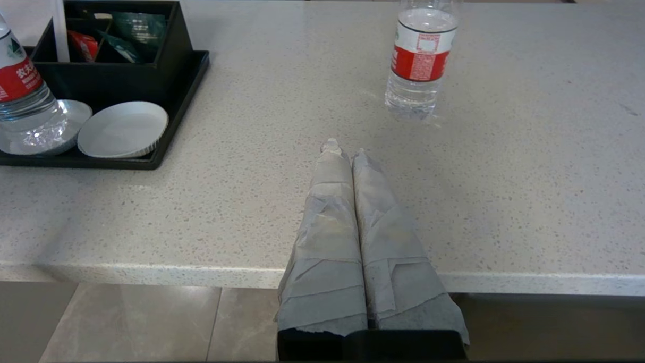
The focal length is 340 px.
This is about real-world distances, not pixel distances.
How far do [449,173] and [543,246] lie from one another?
4.34 inches

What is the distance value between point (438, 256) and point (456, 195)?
74 millimetres

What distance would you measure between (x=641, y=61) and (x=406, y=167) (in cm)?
45.1

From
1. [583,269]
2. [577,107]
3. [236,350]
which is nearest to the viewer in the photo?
[583,269]

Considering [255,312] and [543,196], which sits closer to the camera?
[543,196]

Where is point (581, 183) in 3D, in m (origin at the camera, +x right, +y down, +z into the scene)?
(0.273, 0.002, 0.369)

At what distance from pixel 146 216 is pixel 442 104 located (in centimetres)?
37.3

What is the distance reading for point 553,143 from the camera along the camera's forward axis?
41.0 cm

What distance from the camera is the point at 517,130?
1.386ft

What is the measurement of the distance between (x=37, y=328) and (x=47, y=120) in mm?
837

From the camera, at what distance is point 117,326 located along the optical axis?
3.197ft

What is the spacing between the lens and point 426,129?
1.368 ft

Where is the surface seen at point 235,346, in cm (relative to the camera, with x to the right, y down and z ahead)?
(-24.9, 46.3, 94.5)

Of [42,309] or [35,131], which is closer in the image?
[35,131]

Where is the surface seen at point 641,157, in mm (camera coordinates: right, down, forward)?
(359, -28, 396)

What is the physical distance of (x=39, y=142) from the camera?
1.284ft

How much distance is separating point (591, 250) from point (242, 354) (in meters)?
0.90

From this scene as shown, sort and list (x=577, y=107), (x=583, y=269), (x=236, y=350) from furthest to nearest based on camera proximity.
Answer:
(x=236, y=350)
(x=577, y=107)
(x=583, y=269)

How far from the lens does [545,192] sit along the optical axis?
359mm

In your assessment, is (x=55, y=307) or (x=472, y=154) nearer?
(x=472, y=154)

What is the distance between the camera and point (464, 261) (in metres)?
0.31

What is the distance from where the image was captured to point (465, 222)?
0.33 metres

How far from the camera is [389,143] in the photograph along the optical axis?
40.0 cm
